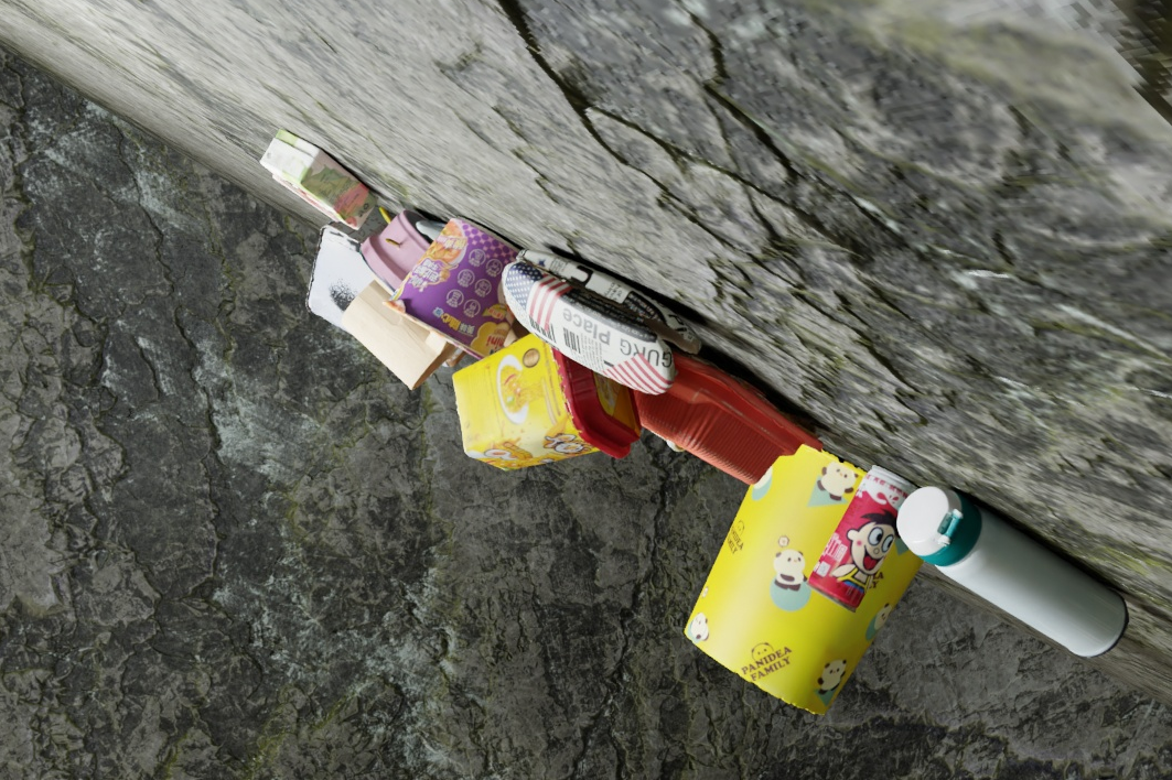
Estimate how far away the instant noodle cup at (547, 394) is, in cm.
83.1
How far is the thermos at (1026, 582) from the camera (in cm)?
86.3
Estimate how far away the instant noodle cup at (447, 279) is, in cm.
87.0
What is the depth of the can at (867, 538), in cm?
96.0
